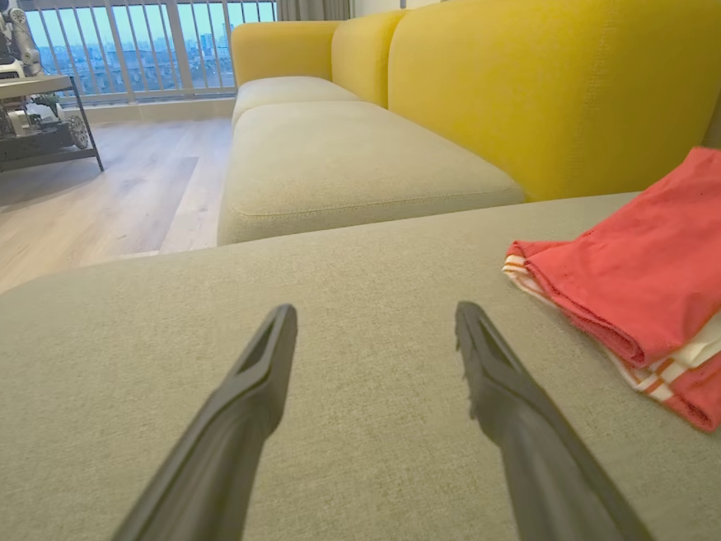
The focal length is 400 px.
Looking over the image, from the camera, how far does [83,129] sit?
2.443m

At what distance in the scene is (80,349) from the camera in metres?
0.304

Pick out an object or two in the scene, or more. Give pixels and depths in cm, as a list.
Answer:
- yellow backrest [554, 73]: 68.8 cm
- garment [686, 280]: 24.7 cm

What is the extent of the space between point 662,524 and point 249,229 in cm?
59.2

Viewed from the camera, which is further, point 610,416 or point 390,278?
point 390,278

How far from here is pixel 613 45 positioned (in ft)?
1.998

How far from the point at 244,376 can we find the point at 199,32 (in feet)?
13.421

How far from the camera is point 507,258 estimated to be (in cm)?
33.7

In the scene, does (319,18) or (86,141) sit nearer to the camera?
(86,141)

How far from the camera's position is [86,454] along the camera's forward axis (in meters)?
0.223

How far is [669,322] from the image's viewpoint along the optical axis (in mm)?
236

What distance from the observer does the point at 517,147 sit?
801 millimetres

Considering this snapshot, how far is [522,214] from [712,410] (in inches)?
12.61

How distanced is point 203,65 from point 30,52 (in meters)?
1.455

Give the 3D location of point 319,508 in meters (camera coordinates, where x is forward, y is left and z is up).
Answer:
(0.194, 0.020, -0.117)

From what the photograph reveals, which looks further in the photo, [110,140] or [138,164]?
[110,140]

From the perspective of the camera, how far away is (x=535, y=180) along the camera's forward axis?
765 millimetres

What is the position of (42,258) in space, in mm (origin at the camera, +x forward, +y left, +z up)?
(1264, 993, 37)
